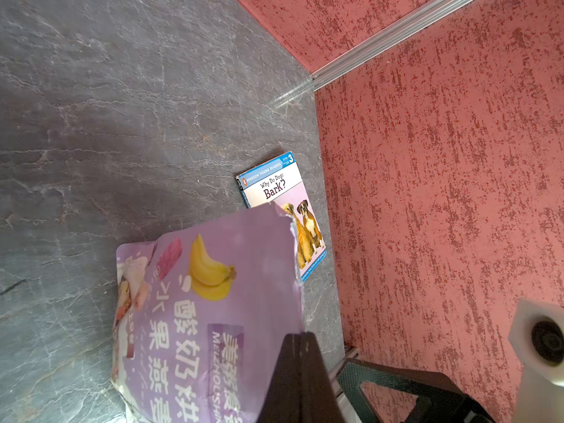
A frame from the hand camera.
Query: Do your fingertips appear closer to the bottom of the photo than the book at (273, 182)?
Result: Yes
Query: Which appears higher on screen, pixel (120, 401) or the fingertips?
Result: The fingertips
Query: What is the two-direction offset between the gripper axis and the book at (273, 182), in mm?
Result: Left by 49 mm, down by 69 mm
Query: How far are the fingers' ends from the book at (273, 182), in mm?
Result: ~362 mm
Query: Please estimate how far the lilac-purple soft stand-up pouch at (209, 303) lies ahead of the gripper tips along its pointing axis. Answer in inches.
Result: ~1.0 in
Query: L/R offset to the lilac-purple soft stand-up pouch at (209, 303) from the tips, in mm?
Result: Left by 46 mm
